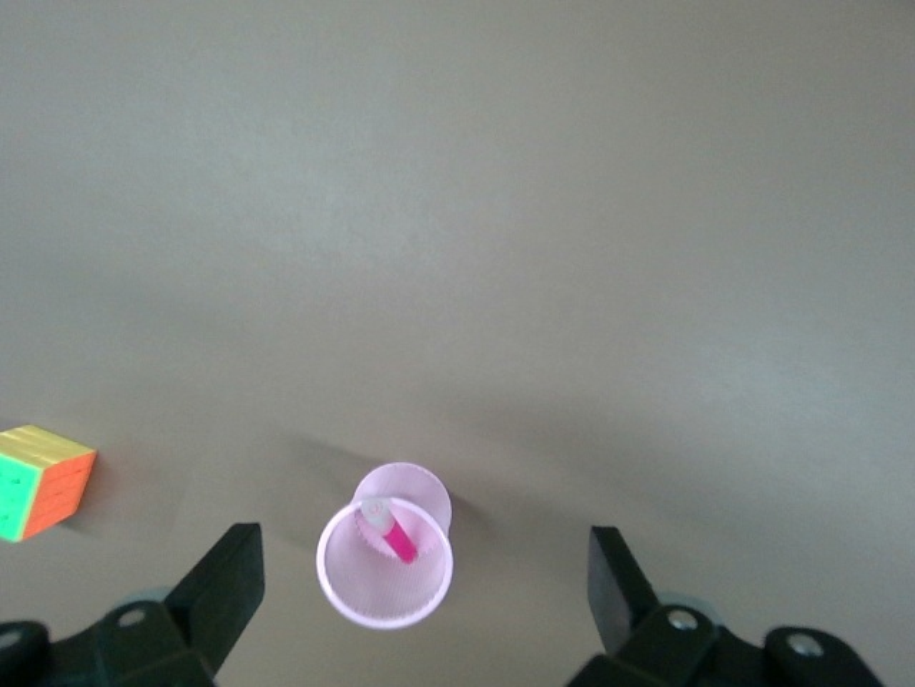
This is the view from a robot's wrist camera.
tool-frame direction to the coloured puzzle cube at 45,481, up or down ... down
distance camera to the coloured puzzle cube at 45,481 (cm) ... 41.1
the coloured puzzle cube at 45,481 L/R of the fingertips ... left
